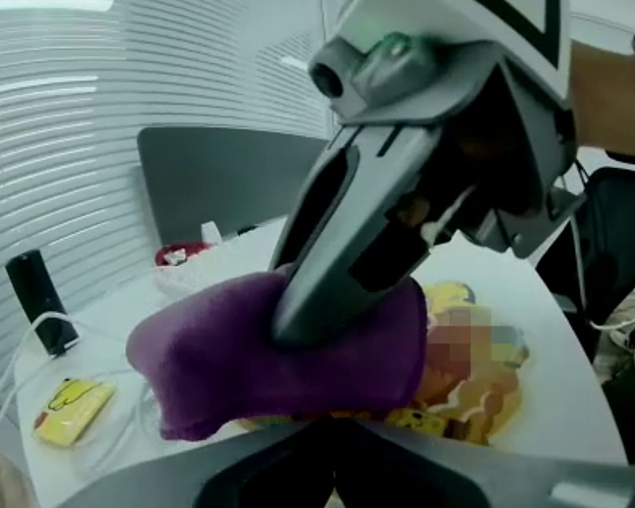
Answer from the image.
(1) Camera-to-surface at (315,399) range? (in inches) No need to be exact. Reply in plain English.
Solution: The surface at (315,399) sits about 4 inches away.
(2) In this image, which is closer: the surface at (484,307) or the surface at (511,273)? Reply in plain English.
Solution: Pretty sure it's the surface at (484,307).
(3) How distant is the surface at (315,399) from the surface at (484,307)? (in inches) No need to be exact. Reply in plain English.
Solution: Close to 7 inches.
(4) How far into the scene is the surface at (199,410), counting from the camera? (in inches) No need to be exact. Reply in plain English.
Solution: Estimated at 4 inches.
(5) How far is the surface at (205,345) from me, looking through this camera? (in inches) No need to be exact. Reply in plain English.
Solution: Around 4 inches.
